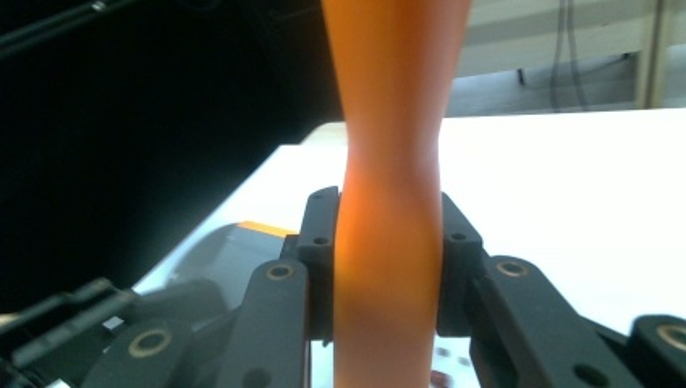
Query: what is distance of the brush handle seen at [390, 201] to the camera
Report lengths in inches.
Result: The distance from the camera to the brush handle seen at [390, 201] is 2.8 inches.
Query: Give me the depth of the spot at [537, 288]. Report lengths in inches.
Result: From the lens, the spot at [537, 288] is about 2.5 inches away.
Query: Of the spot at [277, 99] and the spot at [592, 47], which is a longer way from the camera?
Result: Of the pair the spot at [277, 99] and the spot at [592, 47], the one farther out is the spot at [277, 99].
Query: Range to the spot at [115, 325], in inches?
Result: The distance between the lens and the spot at [115, 325] is 6.3 inches.
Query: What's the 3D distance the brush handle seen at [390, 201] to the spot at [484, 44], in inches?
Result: A string stretched from the brush handle seen at [390, 201] to the spot at [484, 44] would measure 57.4 inches.
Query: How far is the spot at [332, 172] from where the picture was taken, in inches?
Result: From the viewpoint of this photo, the spot at [332, 172] is 18.7 inches away.
